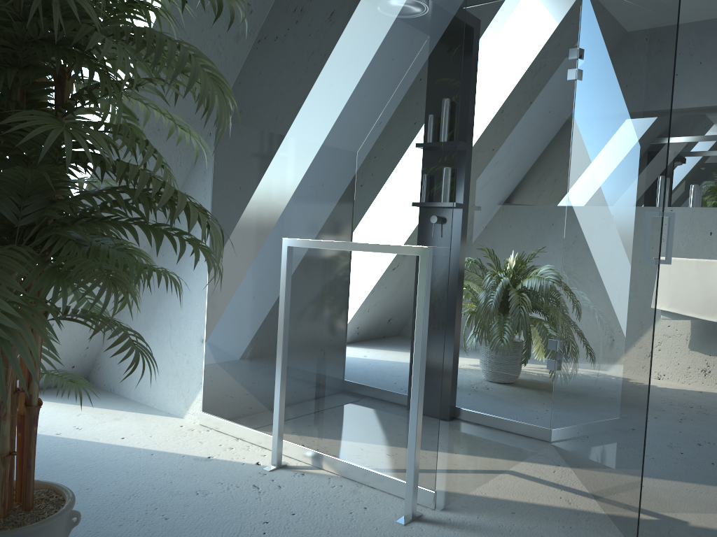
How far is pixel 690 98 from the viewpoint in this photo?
4284 mm

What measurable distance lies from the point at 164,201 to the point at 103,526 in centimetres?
118

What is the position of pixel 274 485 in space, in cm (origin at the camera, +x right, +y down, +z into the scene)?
(-29, 76, 216)

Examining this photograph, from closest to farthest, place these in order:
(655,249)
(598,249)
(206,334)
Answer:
(655,249)
(598,249)
(206,334)

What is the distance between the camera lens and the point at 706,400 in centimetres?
385

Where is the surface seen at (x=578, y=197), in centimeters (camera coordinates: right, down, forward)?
(92, -30, 261)

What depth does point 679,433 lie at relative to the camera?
3.08 m

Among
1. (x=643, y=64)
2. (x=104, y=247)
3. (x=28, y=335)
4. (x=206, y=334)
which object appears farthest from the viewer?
(x=206, y=334)

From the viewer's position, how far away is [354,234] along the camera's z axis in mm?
2243

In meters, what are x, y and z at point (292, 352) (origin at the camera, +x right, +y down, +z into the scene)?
(-0.26, 0.33, 2.44)

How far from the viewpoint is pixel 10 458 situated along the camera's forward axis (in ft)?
4.21

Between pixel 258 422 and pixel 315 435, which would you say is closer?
pixel 315 435

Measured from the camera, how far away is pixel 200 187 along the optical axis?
9.15 feet

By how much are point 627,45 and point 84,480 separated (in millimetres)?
2382

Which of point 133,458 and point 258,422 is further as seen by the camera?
point 258,422

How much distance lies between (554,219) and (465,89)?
2.55ft

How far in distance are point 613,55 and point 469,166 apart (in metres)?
0.91

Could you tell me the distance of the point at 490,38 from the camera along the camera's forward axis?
9.87 ft

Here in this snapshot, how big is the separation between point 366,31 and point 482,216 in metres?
1.17

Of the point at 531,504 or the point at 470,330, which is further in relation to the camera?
the point at 470,330

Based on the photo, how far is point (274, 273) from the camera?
250 centimetres

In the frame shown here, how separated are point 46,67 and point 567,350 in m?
2.19

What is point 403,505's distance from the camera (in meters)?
2.06
